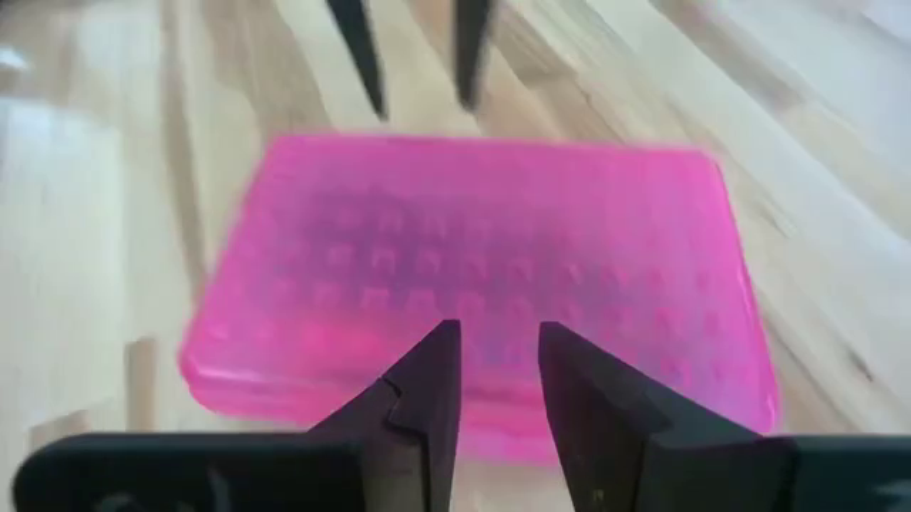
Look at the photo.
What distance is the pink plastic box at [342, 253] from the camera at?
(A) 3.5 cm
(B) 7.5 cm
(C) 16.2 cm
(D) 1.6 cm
C
